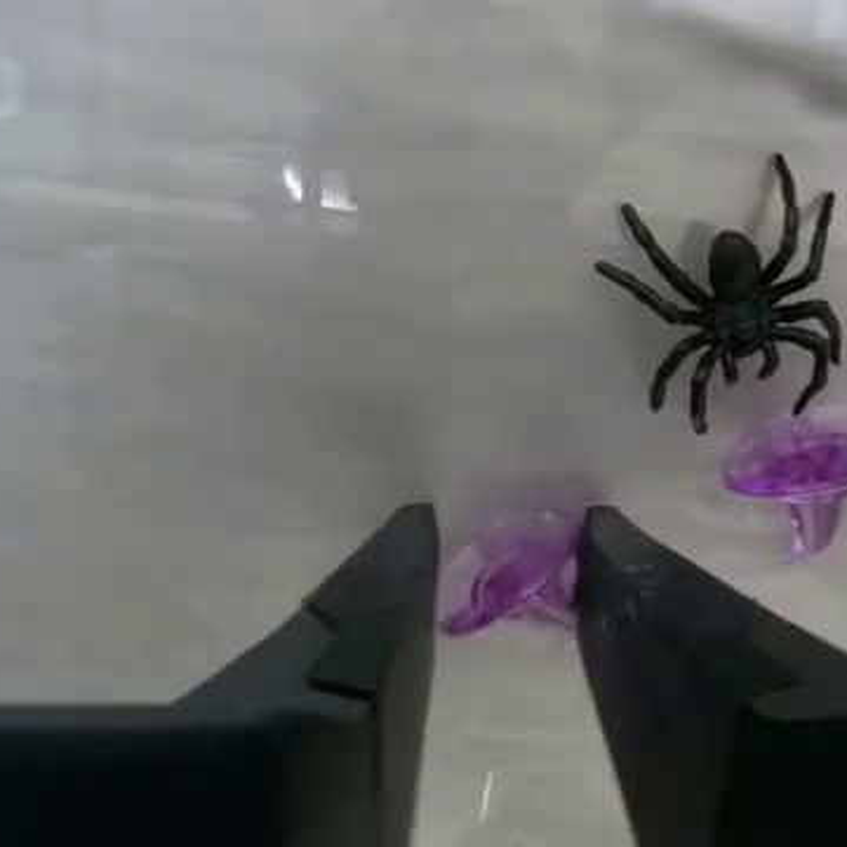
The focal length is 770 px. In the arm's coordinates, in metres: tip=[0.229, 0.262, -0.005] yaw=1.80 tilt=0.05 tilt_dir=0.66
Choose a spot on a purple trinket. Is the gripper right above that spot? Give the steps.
Purple trinket: at (518, 572)
Spot straight below the gripper: (520, 549)
Gap right in the image ≈ 0.000 m
Gap up in the image ≈ -0.001 m
Image right, in the arm's axes = (cos(yaw), sin(yaw)) = (cos(1.80), sin(1.80)) = (-0.227, 0.974)
Image up, in the arm's axes = (-sin(yaw), cos(yaw)) = (-0.974, -0.227)
Move = gap right × image right + gap up × image up = 0.000 × (-0.227, 0.974) + (-0.001) × (-0.974, -0.227) = (0.001, 0.000) m
Target = tip + move = (0.229, 0.262) + (0.001, 0.000) = (0.230, 0.262) m
Distance to move = √(0.001² + 0.000²) = 0.001 m
Lined up (within 0.02 m)? 0.001 < 0.02, so yes
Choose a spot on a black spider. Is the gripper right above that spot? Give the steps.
Black spider: at (730, 297)
Spot straight below the gripper: (520, 549)
Gap right in the image ≈ 0.025 m
Gap up in the image ≈ 0.037 m
Image right, in the arm's axes = (cos(yaw), sin(yaw)) = (cos(1.80), sin(1.80)) = (-0.227, 0.974)
Image up, in the arm's axes = (-sin(yaw), cos(yaw)) = (-0.974, -0.227)
Move = gap right × image right + gap up × image up = 0.025 × (-0.227, 0.974) + 0.037 × (-0.974, -0.227) = (-0.042, 0.016) m
Target = tip + move = (0.229, 0.262) + (-0.042, 0.016) = (0.187, 0.278) m
Distance to move = √((-0.042)² + 0.016²) = 0.045 m
Lined up (within 0.02 m)? 0.045 ≥ 0.02, so no
